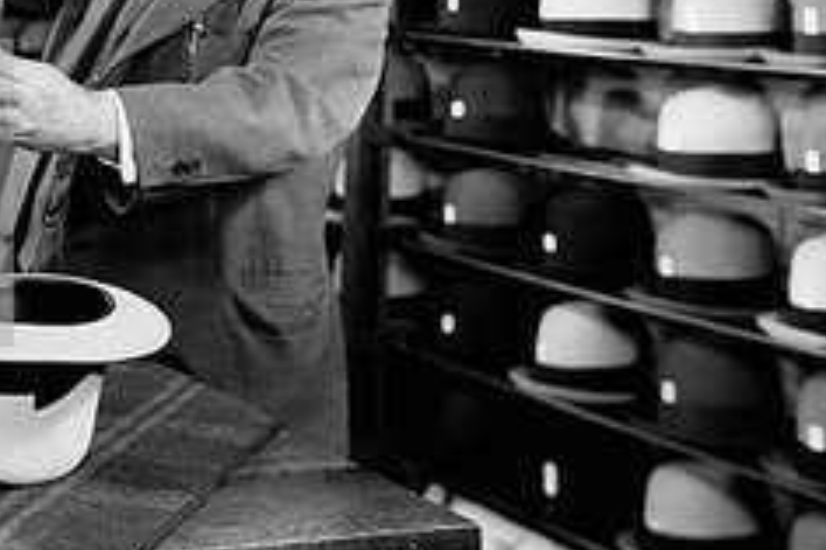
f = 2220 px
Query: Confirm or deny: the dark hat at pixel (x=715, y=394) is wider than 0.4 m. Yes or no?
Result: no
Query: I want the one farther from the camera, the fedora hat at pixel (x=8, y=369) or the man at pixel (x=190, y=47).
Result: the man
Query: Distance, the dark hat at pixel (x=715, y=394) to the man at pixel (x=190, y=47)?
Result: around 1.49 m
